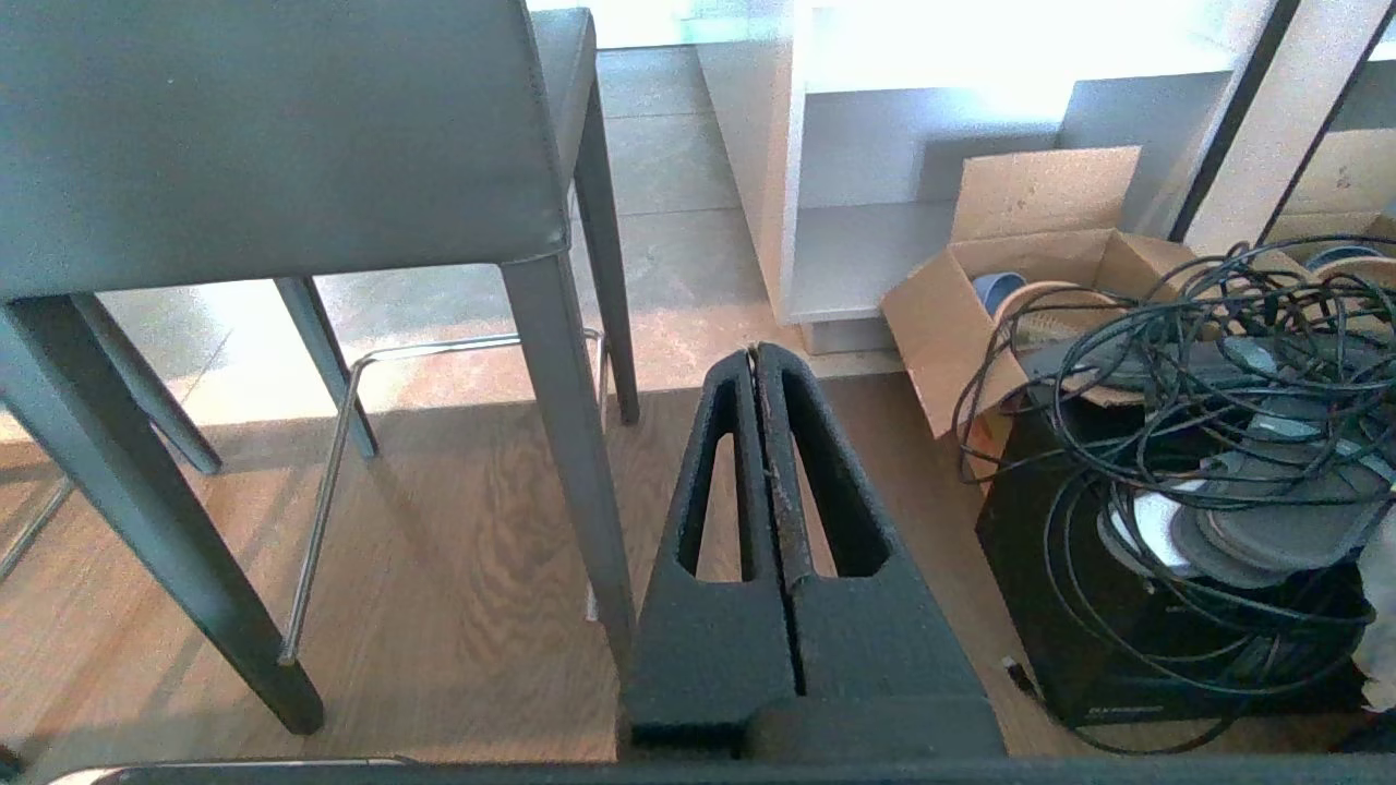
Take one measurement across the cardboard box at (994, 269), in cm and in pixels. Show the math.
Physical size ≈ 36.7 cm
Opposite edges: (896, 338), (1133, 173)
Size in pixels = √((1133 − 896)² + (338 − 173)²) = 289 px
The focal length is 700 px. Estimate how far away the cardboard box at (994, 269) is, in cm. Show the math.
Distance from the camera = focal length × physical size / size in pixels = 700 × 36.7 / 289 = 88.9 cm
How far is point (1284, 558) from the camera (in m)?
0.47
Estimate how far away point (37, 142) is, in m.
0.32
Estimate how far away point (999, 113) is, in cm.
116.1
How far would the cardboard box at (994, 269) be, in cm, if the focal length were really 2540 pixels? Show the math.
Distance from the camera = focal length × physical size / size in pixels = 2540 × 36.7 / 289 = 322.6 cm
